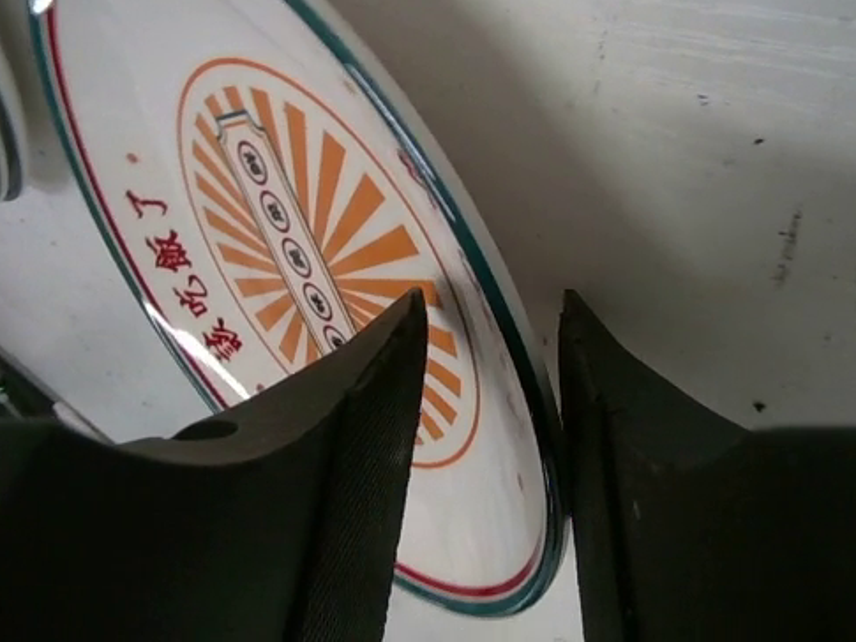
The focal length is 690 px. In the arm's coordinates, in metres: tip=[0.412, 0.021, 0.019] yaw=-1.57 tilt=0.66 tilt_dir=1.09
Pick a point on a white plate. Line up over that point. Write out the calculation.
White plate: at (270, 191)
Going straight down, the gripper lands at: (491, 306)
Gap right in the picture ~ -0.072 m
Gap up in the picture ~ 0.003 m
Picture right, in the arm's axes = (cos(yaw), sin(yaw)) = (cos(-1.57), sin(-1.57)) = (0.001, -1.000)
Picture up, in the arm's axes = (-sin(yaw), cos(yaw)) = (1.000, 0.001)
Move = gap right * picture right + gap up * picture up = -0.072 * (0.001, -1.000) + 0.003 * (1.000, 0.001) = (0.003, 0.072) m
Goal = tip + move = (0.412, 0.021) + (0.003, 0.072) = (0.415, 0.093) m
Distance to move = sqrt(0.003**2 + 0.072**2) = 0.072 m
Lined up already (within 0.02 m)? 0.072 >= 0.02, so no
